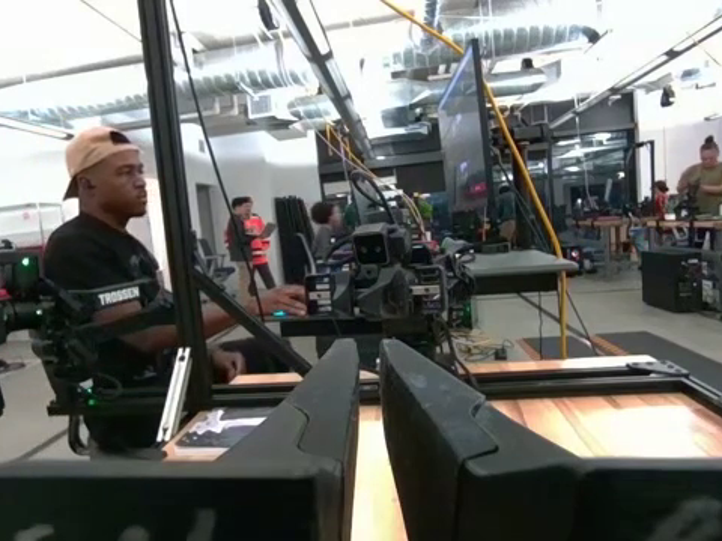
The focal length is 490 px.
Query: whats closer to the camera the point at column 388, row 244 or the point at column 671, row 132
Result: the point at column 388, row 244
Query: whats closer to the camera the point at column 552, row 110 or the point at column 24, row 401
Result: the point at column 24, row 401
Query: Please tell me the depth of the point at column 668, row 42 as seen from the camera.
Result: 4.73 metres
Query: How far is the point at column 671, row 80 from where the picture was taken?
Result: 4.98 metres
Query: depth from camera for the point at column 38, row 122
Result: 4.64 metres
